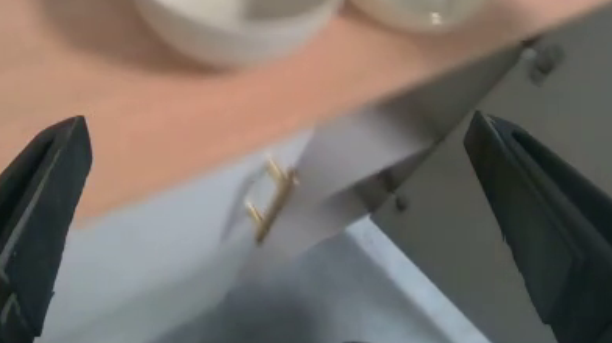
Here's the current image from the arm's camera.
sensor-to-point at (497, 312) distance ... 0.920 meters
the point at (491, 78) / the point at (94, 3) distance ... 0.549 meters
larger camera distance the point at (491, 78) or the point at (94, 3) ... the point at (491, 78)
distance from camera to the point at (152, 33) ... 0.317 meters
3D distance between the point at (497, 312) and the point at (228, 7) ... 0.770 meters
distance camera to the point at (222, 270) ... 0.625 meters
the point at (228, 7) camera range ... 0.350 meters
